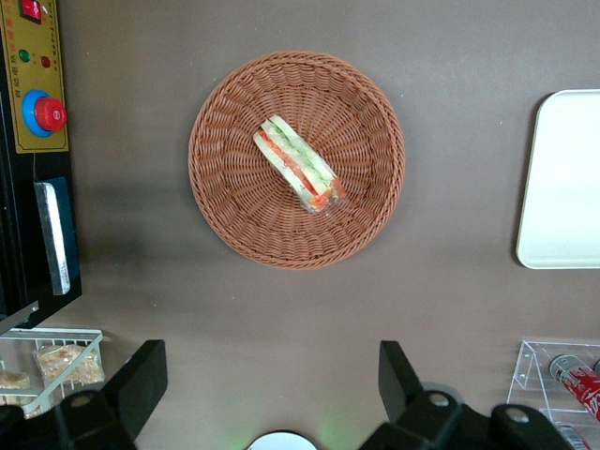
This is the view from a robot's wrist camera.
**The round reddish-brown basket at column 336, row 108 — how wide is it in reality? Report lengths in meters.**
0.292

